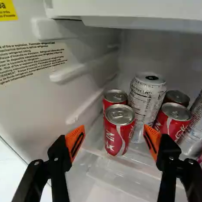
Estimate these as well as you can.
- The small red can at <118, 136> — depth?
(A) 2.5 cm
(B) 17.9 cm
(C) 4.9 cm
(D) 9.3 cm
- B
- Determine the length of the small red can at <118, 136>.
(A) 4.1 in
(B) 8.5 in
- A
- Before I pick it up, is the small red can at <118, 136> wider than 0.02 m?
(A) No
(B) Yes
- B
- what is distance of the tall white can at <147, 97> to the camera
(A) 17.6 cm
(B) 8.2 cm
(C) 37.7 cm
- A
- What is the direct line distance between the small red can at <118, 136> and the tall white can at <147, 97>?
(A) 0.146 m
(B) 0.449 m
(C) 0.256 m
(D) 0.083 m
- D
